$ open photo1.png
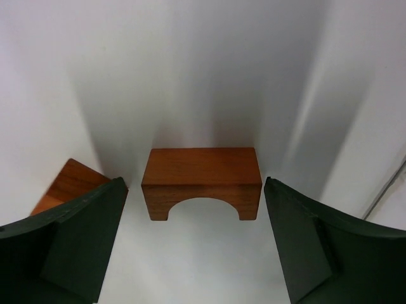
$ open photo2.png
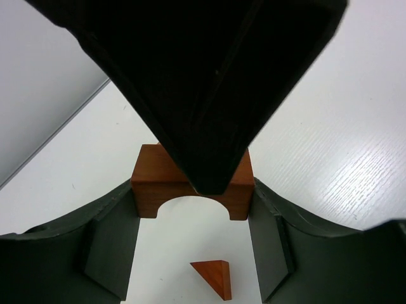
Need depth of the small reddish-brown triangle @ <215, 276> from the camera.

11.1 in

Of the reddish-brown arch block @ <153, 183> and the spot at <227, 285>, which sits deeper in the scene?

the spot at <227, 285>

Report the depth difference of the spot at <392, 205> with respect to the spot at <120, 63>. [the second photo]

8.3 in

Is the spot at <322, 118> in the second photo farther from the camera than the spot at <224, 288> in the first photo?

yes

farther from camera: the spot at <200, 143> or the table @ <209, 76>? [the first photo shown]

the spot at <200, 143>

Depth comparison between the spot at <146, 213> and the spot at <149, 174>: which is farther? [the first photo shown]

the spot at <146, 213>

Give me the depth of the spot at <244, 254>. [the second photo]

12.1 in

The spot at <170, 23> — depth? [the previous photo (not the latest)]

4.0 in

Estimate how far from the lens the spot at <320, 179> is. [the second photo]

12.4 in

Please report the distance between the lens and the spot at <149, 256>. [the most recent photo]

14.0 in

